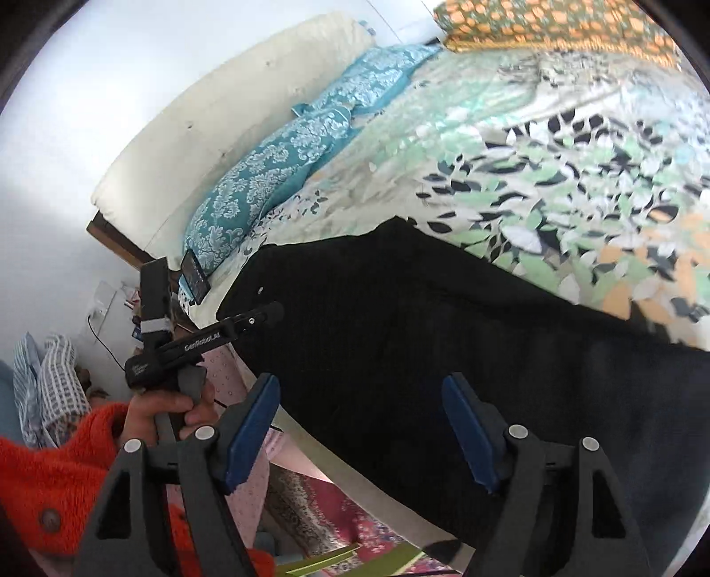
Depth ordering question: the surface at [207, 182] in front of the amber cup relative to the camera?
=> I can't answer that: there isn't an amber cup in the photo.
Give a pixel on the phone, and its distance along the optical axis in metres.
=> [195, 275], 0.650 m
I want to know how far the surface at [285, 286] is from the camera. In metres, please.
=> 0.360 m.
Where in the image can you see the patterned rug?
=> [320, 511]
